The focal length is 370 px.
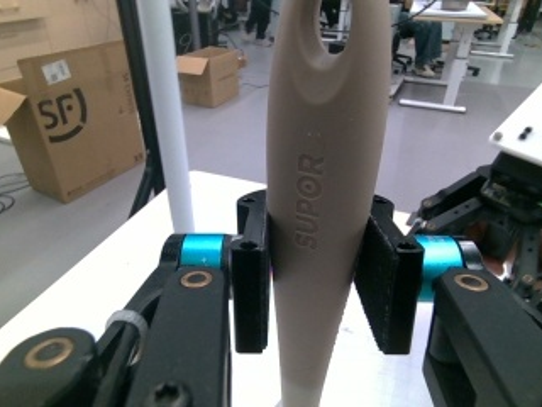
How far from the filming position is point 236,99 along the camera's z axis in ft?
9.866

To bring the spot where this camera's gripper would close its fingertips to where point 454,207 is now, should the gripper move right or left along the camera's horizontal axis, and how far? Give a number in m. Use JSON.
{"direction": "right", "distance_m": 0.141}

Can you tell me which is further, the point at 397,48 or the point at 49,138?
the point at 397,48

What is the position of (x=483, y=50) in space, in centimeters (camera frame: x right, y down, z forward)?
(268.4, -193.5, 456.4)

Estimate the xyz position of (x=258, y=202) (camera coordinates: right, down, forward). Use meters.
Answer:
(-0.004, 0.000, 0.114)

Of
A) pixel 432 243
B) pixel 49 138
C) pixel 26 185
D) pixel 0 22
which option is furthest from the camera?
pixel 0 22

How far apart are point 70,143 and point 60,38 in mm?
1419

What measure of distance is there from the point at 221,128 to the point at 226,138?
0.177 metres

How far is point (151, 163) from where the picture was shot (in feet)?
4.835

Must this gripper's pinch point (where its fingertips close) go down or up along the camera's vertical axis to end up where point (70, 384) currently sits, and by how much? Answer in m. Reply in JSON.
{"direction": "down", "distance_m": 0.017}

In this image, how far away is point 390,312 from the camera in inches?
3.25

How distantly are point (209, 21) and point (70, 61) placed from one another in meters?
2.276

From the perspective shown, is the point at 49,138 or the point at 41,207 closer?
the point at 49,138

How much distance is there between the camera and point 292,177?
85 millimetres

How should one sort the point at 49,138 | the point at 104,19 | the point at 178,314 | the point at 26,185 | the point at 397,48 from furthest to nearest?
the point at 397,48 → the point at 104,19 → the point at 26,185 → the point at 49,138 → the point at 178,314

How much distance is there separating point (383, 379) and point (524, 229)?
0.208m

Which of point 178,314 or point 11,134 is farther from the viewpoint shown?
point 11,134

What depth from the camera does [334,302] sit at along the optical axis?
0.111 metres

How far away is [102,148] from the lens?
6.054 feet

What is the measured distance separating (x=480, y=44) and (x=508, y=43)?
0.574m

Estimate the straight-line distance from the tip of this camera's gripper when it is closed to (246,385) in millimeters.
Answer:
304

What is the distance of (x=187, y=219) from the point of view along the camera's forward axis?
0.305m

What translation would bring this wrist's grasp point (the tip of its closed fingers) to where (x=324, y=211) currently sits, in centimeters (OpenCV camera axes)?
(0.1, -0.6, -2.7)

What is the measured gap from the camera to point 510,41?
4.988 m

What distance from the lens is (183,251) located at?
8.6cm

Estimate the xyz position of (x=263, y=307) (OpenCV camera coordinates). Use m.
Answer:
(-0.002, 0.024, 0.085)

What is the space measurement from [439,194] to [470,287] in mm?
283
